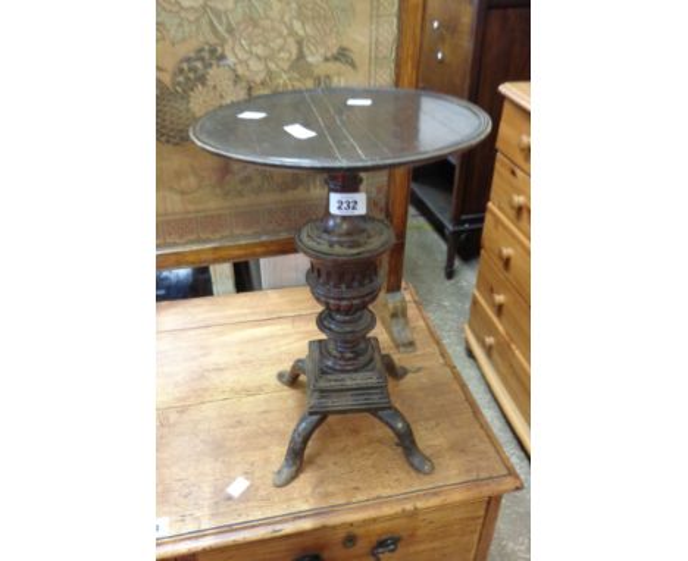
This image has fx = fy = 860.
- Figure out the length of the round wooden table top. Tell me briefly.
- At its longest, the round wooden table top measures roughly 36.2 cm.
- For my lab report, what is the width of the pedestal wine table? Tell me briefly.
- The pedestal wine table is roughly 36.6 cm across.
